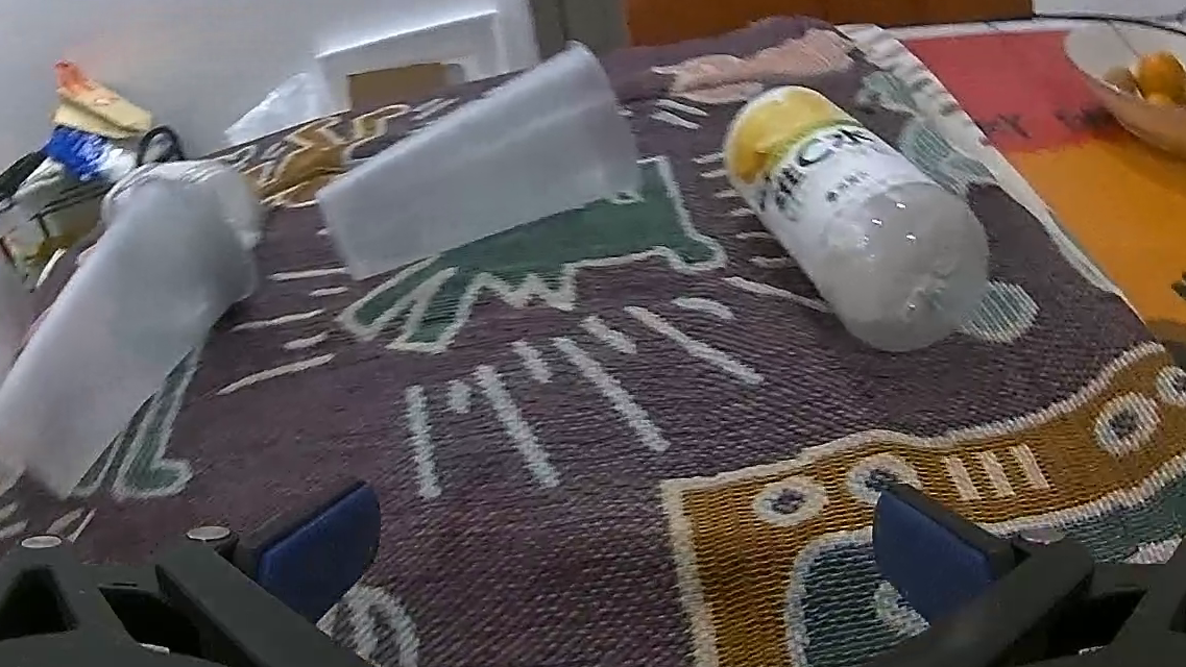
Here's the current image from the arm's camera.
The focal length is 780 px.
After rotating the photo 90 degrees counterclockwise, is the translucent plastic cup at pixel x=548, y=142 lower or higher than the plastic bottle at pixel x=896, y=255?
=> lower
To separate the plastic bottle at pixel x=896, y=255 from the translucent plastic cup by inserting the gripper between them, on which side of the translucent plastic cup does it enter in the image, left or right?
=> right
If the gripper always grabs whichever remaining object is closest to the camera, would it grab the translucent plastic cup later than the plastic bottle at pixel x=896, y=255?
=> yes
